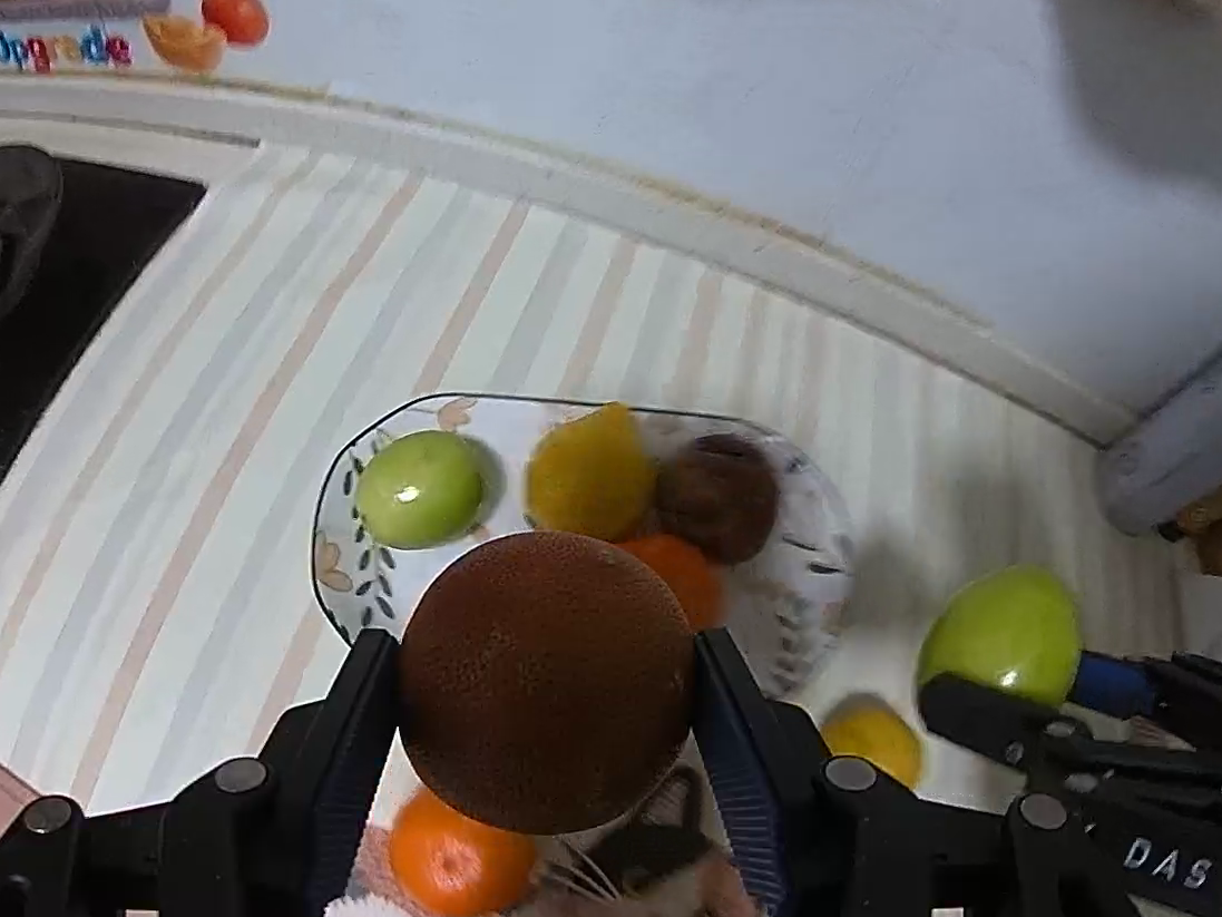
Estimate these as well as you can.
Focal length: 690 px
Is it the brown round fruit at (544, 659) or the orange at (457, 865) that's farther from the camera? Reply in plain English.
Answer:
Looks like the orange.
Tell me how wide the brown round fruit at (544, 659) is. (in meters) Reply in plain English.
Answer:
It measures about 0.046 m.
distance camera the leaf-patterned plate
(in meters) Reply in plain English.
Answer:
The camera is 0.345 m from the leaf-patterned plate.
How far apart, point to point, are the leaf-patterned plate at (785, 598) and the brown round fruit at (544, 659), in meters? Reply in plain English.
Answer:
Approximately 0.285 m.
